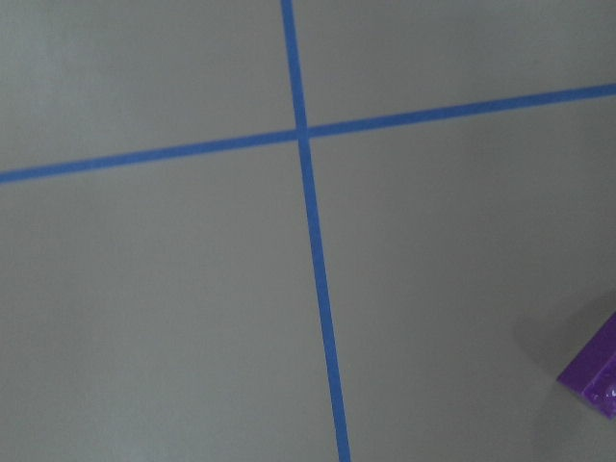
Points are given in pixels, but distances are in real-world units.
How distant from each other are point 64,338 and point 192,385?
12.4 cm

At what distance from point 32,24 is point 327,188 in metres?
0.310

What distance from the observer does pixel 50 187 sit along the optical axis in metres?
0.405

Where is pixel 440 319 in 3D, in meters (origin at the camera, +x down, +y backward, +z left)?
(0.074, -0.387, -0.114)

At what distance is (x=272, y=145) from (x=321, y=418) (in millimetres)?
242

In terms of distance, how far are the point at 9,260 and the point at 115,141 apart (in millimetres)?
146

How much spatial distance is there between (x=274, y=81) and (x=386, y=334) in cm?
24.3

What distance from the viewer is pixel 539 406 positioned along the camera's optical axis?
38.1 cm

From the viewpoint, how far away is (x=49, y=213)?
40.5 cm

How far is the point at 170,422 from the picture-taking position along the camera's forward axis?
1.303 feet

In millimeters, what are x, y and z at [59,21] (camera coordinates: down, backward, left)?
(-193, -406, 227)

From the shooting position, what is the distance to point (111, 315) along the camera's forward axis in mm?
402

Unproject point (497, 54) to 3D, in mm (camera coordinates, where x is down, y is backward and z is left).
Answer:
(-155, -386, -163)

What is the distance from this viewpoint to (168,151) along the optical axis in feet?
1.312

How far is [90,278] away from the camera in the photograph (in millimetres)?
403

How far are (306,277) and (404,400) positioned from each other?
0.136 m

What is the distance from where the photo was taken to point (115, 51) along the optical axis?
40.3cm

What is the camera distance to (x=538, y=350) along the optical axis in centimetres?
38.2
